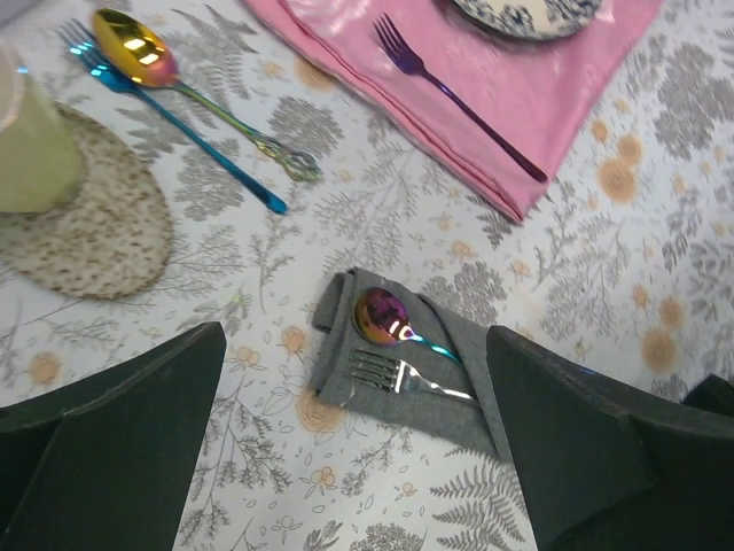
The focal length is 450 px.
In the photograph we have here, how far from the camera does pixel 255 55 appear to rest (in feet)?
1.271

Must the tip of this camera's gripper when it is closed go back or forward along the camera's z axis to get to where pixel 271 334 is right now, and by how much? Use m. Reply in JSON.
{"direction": "forward", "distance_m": 0.198}

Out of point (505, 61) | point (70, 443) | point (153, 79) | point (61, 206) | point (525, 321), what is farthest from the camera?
point (505, 61)

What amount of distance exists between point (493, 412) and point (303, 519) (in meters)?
0.163

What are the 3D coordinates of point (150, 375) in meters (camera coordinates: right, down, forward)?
(-0.046, 0.021, 0.098)

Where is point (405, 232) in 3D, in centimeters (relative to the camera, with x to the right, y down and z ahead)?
(4.1, -4.1, 38.9)

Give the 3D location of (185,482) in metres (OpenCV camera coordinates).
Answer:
(-0.046, 0.054, 0.119)

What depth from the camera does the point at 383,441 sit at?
0.352 meters

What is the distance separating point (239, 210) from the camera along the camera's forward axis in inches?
14.16

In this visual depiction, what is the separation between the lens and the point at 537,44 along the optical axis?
1.481 ft

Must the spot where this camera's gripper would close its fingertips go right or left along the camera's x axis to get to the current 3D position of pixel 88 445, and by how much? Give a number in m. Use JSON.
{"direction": "left", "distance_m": 0.045}

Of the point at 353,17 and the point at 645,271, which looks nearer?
the point at 353,17

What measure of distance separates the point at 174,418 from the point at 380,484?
0.272 meters

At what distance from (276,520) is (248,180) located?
259 mm

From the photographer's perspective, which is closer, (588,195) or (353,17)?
(353,17)

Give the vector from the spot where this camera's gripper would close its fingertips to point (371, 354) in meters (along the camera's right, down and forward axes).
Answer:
(0.011, 0.038, 0.188)

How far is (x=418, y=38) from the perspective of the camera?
0.421m

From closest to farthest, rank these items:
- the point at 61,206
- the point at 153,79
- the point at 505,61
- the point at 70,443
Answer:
1. the point at 70,443
2. the point at 61,206
3. the point at 153,79
4. the point at 505,61

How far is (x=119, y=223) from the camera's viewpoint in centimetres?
33.1

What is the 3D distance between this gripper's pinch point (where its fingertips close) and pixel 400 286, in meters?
0.205

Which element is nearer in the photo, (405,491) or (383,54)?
(405,491)

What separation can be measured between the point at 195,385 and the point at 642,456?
106 millimetres

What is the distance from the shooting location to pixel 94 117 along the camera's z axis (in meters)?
0.347

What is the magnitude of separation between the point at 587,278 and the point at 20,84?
1.468 feet

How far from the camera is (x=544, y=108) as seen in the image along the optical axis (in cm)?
44.1

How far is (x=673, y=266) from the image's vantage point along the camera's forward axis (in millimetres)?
449

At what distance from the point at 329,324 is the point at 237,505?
0.145 m
